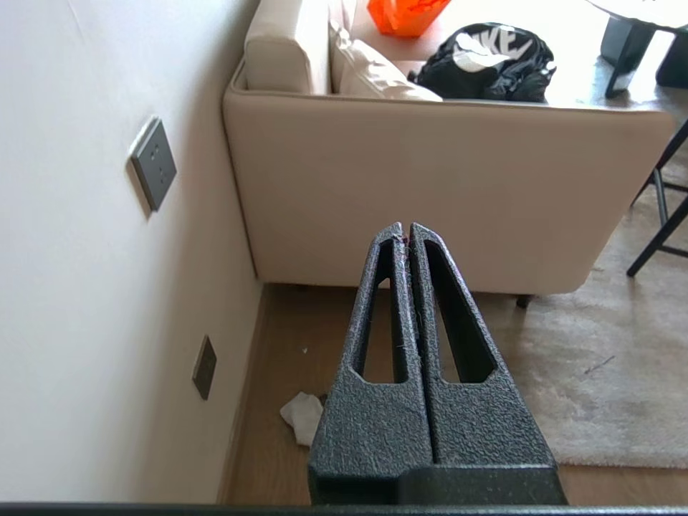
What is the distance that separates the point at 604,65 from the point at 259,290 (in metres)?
2.27

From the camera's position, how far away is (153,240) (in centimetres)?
59.3

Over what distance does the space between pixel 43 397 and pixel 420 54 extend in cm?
147.4

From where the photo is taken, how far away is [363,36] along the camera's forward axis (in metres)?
1.58

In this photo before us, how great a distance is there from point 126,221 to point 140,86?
0.16 meters

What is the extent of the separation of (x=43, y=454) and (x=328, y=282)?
83.8cm

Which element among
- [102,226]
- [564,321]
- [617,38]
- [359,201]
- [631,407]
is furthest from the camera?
[617,38]

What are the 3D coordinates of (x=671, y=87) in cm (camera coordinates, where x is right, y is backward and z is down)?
(163.2, -227.3, -85.1)

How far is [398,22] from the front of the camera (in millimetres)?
1527

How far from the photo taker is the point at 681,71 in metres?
2.25

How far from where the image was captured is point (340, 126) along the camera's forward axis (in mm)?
863

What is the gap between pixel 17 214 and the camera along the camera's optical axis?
0.36 metres

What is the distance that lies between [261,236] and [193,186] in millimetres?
367

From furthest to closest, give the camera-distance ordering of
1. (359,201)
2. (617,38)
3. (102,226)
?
(617,38)
(359,201)
(102,226)

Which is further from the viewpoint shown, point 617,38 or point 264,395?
point 617,38

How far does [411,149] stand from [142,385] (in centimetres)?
60.4

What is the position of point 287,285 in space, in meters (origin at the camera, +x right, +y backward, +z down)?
(-0.169, -1.392, 0.083)

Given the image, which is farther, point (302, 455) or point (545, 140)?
point (302, 455)

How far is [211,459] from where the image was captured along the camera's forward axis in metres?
0.89

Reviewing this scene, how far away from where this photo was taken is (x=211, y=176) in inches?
32.10

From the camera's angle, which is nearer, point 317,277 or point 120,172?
point 120,172

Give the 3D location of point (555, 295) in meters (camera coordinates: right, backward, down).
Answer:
(0.629, -1.369, 0.113)

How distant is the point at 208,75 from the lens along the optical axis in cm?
78.6
